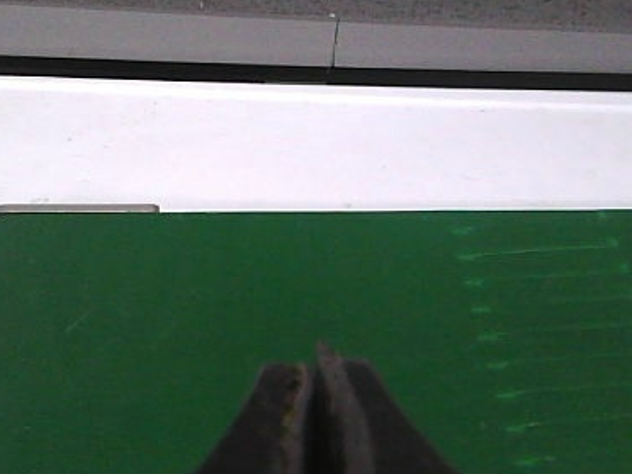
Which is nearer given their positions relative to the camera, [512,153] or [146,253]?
[146,253]

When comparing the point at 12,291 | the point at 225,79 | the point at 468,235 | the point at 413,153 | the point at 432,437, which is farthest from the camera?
the point at 225,79

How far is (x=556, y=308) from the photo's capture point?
37.4 cm

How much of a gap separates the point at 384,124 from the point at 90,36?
201 mm

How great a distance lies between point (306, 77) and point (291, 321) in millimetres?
268

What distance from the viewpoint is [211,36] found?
0.549 meters

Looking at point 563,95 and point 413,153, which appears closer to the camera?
point 413,153

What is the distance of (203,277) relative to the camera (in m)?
0.369

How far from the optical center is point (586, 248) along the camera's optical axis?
1.313 feet

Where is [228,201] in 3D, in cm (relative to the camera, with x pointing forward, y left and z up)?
(49.5, 5.2, 2.1)

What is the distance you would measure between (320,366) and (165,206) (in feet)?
1.264

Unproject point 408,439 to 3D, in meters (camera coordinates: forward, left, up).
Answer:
(0.088, -0.010, -0.021)

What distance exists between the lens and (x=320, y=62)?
0.573m

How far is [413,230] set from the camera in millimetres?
398

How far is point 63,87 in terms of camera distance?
0.549 metres

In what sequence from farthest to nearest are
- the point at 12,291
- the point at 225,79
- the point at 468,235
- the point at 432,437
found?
the point at 225,79
the point at 468,235
the point at 12,291
the point at 432,437

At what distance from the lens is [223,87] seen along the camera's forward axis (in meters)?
0.564

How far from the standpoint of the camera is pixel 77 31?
539mm

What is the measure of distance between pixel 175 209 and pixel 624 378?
261 mm

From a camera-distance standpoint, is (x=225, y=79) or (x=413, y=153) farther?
(x=225, y=79)

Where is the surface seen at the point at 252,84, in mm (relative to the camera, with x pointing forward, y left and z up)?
(570, 44, 105)

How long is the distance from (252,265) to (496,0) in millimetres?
266

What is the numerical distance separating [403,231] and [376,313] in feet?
0.167
